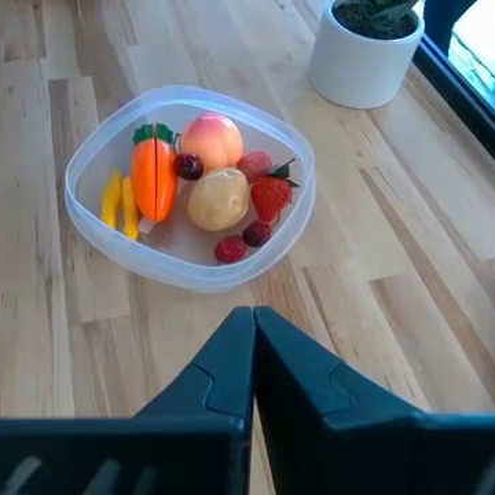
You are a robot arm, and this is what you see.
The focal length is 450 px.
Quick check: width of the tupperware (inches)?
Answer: 7.7
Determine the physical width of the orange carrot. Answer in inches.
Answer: 1.3
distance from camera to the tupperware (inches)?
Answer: 12.6
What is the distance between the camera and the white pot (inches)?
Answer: 17.9
